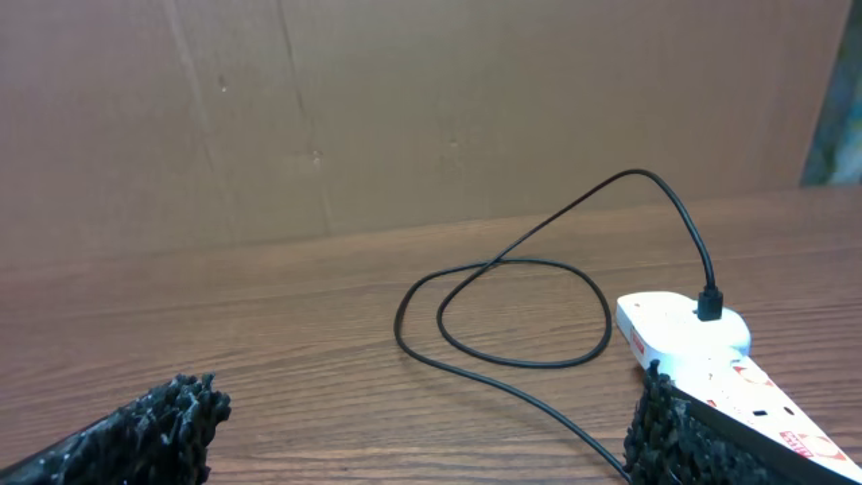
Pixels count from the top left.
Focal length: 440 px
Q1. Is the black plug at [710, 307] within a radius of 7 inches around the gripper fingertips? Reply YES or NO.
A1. NO

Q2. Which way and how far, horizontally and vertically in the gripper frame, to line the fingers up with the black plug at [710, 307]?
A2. right by 7.3 inches; down by 3.4 inches

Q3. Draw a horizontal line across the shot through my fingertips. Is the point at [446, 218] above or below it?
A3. above

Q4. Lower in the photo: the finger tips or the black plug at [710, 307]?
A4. the finger tips

